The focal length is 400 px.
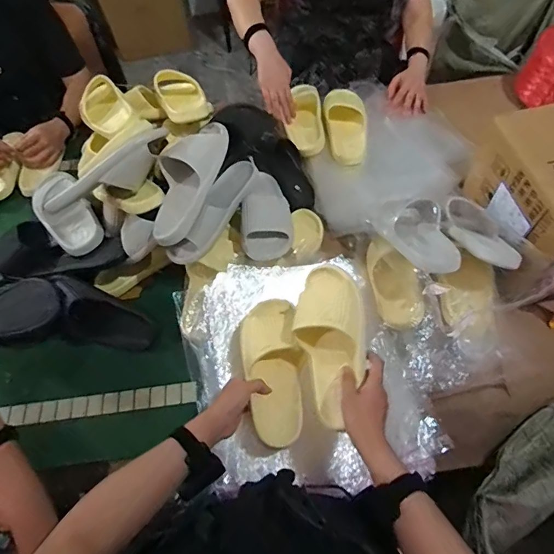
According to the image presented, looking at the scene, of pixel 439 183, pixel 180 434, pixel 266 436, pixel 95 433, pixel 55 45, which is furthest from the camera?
pixel 55 45

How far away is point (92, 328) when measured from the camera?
773 millimetres

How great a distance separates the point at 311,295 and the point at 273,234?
19.5 centimetres

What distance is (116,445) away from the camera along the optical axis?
708 mm

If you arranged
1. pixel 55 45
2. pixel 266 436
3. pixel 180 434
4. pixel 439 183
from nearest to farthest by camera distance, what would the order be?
pixel 180 434
pixel 266 436
pixel 439 183
pixel 55 45

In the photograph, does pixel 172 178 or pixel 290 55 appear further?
pixel 290 55

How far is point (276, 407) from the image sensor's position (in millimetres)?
628

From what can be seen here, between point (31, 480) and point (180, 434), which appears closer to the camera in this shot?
point (180, 434)

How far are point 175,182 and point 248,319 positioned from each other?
0.974 ft

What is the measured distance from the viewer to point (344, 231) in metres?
0.87

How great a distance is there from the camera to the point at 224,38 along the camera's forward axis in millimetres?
2144

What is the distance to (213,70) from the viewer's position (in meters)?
2.11

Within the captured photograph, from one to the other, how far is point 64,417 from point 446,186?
898 mm

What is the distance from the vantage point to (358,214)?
88.2cm

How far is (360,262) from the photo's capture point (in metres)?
0.81

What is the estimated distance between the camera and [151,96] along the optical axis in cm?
84.8

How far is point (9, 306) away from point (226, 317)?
16.79 inches

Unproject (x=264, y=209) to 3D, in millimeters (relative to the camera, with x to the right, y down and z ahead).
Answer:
(-24, -132, 779)

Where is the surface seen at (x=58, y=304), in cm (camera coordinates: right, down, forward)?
(-41.4, 5.2, 75.5)

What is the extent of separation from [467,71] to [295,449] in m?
1.16

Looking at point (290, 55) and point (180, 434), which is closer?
point (180, 434)

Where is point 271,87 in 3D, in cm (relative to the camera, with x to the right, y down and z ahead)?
(-1.3, -46.7, 98.0)

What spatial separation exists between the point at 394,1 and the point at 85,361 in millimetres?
1205
